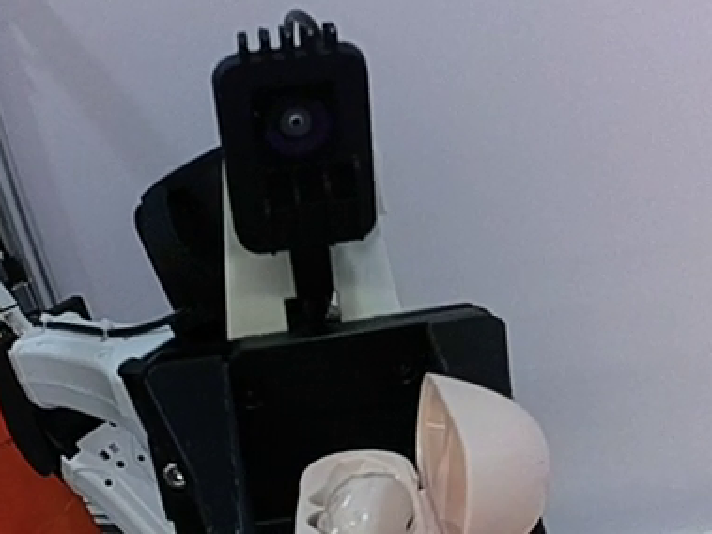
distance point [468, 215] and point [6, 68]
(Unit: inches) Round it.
18in
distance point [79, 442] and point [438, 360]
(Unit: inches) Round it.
16in
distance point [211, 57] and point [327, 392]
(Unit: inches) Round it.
17in
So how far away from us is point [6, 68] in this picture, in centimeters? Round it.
55cm
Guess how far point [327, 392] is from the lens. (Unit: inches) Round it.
6in
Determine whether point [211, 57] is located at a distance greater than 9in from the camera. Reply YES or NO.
YES
